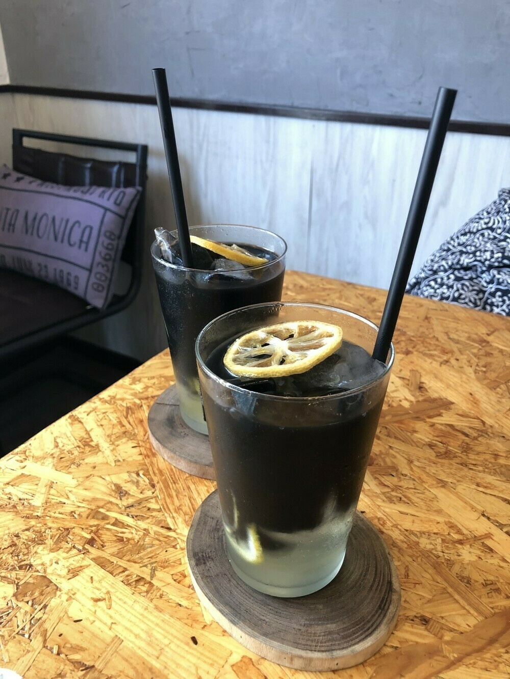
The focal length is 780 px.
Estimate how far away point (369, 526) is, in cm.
42.1
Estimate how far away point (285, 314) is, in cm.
41.4
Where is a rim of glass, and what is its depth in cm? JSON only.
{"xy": [294, 398], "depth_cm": 32.6}
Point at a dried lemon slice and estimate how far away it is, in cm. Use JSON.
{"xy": [283, 349], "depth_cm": 37.3}
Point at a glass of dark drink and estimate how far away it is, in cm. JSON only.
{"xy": [289, 437], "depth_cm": 33.6}
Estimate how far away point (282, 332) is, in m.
0.390
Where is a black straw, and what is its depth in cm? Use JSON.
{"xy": [415, 219], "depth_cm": 33.1}
